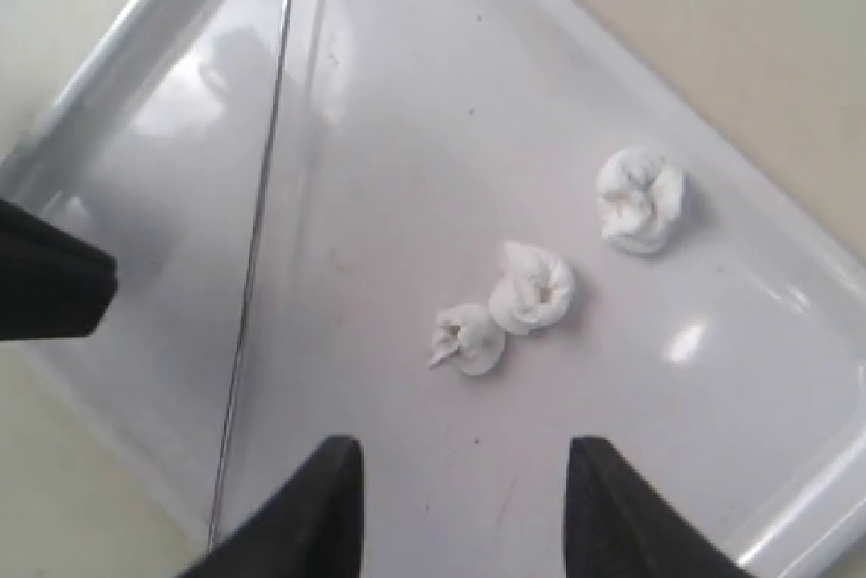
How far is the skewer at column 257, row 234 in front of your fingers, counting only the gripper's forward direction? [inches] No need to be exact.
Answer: 5 in or so.
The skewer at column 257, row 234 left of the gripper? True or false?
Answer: true
